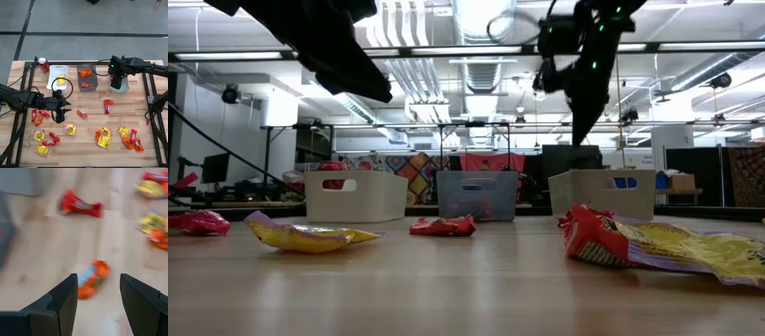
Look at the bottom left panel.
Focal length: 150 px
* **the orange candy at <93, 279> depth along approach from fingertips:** 12.8 cm
